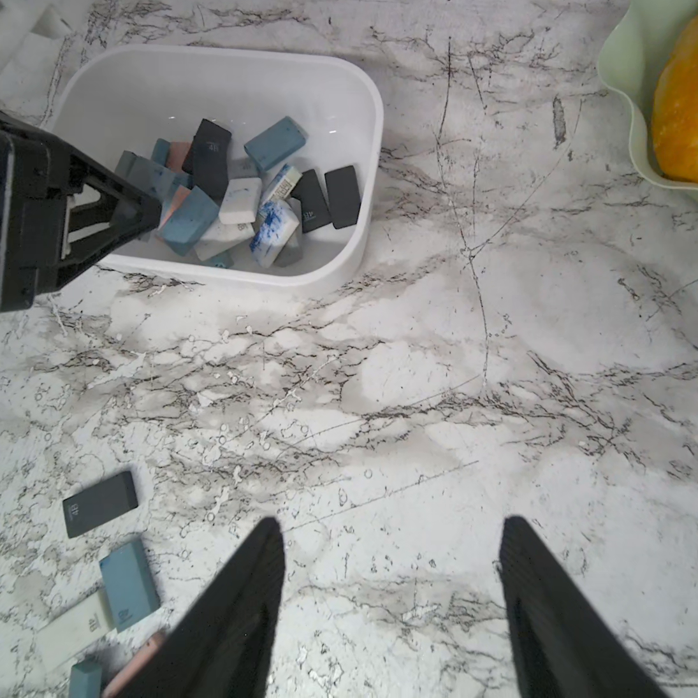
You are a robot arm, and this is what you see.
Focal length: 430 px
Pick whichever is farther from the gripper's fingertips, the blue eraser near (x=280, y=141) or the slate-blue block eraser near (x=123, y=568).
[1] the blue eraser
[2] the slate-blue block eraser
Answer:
1
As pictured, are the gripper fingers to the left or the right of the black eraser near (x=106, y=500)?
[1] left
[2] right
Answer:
2
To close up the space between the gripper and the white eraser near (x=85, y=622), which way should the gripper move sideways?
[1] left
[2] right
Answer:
1
